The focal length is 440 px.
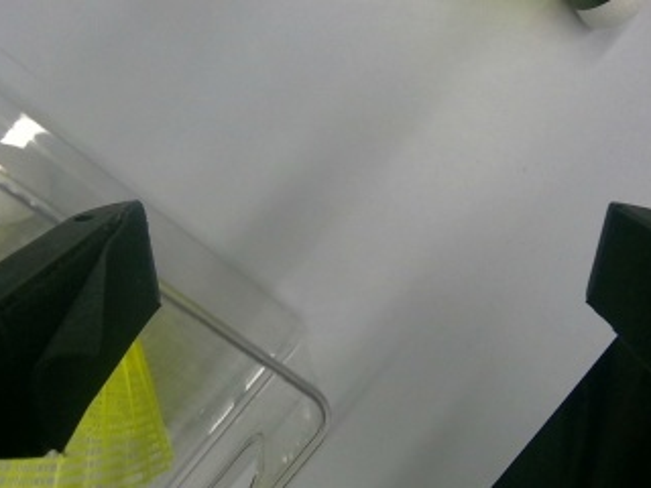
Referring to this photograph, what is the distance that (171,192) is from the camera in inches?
7.06

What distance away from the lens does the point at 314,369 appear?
7.84 inches

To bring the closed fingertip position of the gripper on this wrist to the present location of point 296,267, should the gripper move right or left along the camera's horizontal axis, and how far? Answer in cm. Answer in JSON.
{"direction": "left", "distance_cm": 2.4}

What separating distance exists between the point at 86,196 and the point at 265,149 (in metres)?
0.071

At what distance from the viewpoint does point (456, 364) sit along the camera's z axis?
20.8 centimetres

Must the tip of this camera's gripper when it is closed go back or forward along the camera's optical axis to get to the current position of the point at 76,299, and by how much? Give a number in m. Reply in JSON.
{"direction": "back", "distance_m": 0.039}

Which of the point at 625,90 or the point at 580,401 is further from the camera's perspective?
the point at 580,401

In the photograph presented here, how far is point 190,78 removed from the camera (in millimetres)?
174

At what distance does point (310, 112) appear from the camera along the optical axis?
0.182 metres

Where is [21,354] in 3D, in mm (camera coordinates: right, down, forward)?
(-38, 14, 58)

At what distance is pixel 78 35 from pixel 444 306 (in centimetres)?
18.4

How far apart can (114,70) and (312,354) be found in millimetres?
139

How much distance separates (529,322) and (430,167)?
0.092 m

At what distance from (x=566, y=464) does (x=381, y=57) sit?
252 mm

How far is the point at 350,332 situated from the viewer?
7.83 inches

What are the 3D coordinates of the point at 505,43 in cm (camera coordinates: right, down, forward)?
(7.9, -8.8, 18.8)

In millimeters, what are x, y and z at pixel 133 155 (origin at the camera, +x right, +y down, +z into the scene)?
(-74, -34, 176)

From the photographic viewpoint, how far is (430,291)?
0.659 ft

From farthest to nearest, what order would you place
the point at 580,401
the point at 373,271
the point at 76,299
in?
the point at 580,401 → the point at 373,271 → the point at 76,299

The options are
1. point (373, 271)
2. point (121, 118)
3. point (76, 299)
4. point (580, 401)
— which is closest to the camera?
point (76, 299)

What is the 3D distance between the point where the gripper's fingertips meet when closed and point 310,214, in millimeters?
84

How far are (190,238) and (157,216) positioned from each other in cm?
1.5

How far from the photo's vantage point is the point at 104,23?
0.167 m

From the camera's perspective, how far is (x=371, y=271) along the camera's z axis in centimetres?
19.6

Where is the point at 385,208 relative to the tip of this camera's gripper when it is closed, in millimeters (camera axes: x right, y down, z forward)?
(15, -11, 85)

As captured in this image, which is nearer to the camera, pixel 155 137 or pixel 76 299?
pixel 76 299
